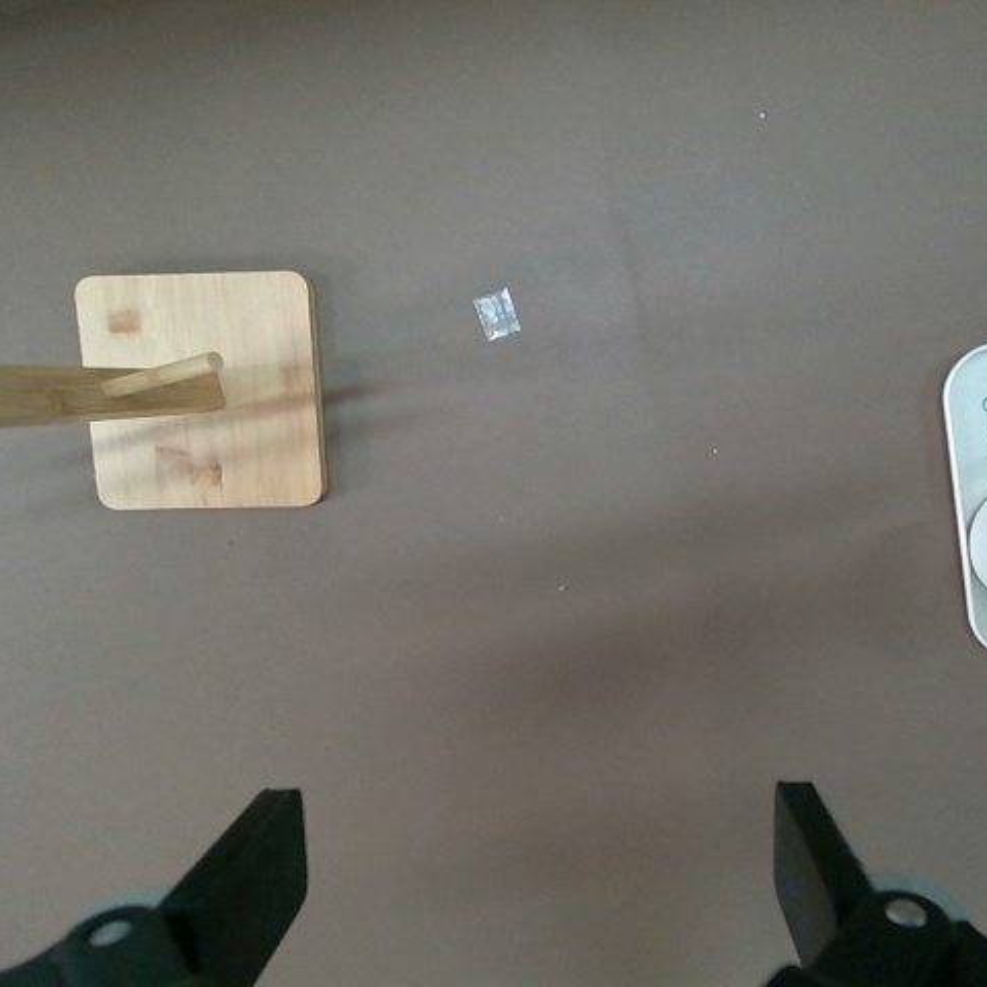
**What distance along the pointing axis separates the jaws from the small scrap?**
About 38.8 cm.

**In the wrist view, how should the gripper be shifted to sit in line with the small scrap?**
5.6 cm left, then 15.8 cm up.

